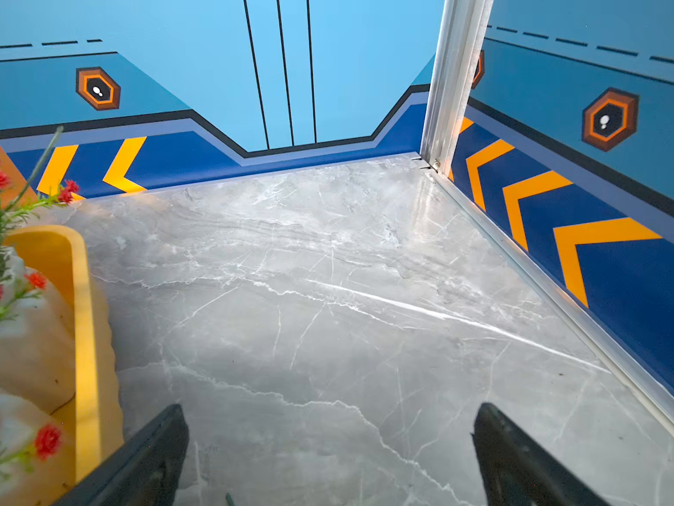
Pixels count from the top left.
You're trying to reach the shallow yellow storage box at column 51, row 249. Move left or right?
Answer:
Left.
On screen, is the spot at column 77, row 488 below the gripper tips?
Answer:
Yes.
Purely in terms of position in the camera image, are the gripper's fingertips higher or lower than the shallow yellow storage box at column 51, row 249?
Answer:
Lower.
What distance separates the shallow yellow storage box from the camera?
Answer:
216 mm.
